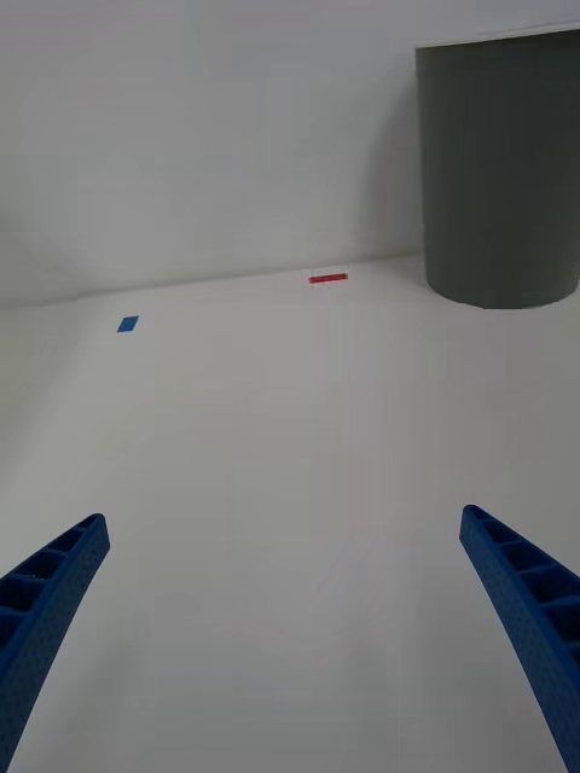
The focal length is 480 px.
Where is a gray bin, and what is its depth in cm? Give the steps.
Location: (500, 170)
Edges: (497, 39), (497, 308)
Apparent span = 308 - 39 = 269 px
True span: about 22.8 cm
Depth = focal length * true span / apparent span = 480 * 22.8 / 269 = 40.7 cm
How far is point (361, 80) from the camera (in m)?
0.50
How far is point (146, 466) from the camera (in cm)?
35.1
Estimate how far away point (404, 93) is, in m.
0.51
